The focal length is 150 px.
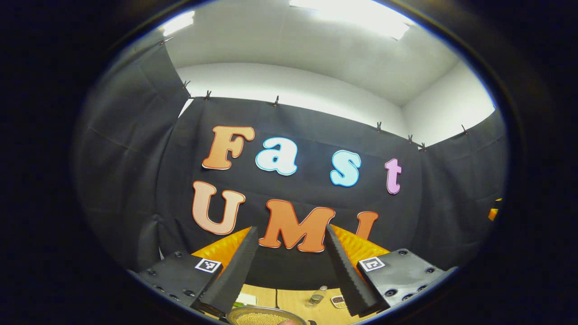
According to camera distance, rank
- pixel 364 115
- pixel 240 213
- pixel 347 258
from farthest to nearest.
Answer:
pixel 364 115, pixel 240 213, pixel 347 258

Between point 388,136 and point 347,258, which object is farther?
point 388,136

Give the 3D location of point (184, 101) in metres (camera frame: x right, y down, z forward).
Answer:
(-0.742, -0.509, 0.725)

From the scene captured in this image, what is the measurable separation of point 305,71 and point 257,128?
5.989ft

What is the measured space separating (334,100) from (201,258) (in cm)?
204.2

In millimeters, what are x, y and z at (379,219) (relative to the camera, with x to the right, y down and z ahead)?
(481, 335, 595)

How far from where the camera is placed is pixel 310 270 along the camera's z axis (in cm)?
54.6

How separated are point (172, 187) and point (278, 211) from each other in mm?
615

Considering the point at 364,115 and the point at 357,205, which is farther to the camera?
the point at 364,115

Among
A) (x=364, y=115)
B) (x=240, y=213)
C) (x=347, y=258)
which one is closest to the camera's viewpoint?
(x=347, y=258)

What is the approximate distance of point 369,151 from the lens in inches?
28.92

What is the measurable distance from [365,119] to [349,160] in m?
1.372

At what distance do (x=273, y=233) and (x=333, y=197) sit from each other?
0.331 m

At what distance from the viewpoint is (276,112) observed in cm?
77.6

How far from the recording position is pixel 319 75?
1.787m

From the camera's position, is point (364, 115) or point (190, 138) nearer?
point (190, 138)

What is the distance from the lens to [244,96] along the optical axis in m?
1.608

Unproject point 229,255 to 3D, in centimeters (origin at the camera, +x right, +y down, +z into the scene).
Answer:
(-4.6, 7.9, 8.1)

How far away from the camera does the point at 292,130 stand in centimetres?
74.3

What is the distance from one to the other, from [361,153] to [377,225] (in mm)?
457

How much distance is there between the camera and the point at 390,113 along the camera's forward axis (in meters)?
1.733

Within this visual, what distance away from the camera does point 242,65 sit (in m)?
1.777

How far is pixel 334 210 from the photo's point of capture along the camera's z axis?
608 mm
